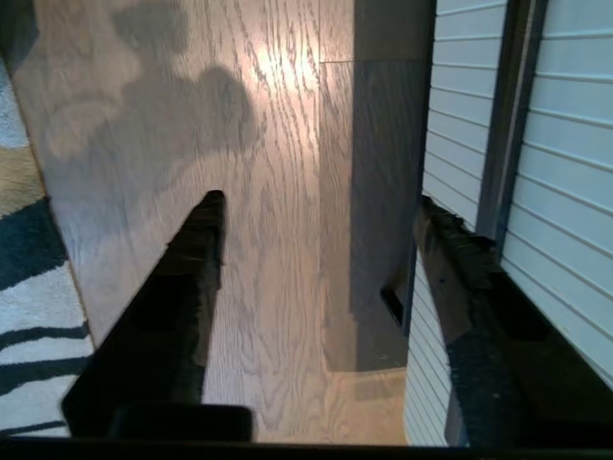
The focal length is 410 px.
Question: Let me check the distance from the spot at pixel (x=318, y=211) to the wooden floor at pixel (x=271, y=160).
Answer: 9.8 centimeters.

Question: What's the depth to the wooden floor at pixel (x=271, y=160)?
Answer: 53.1 centimeters.

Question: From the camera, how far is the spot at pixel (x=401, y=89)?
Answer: 52.3 centimeters.

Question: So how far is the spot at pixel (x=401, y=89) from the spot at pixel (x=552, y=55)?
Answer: 28.7 centimeters.

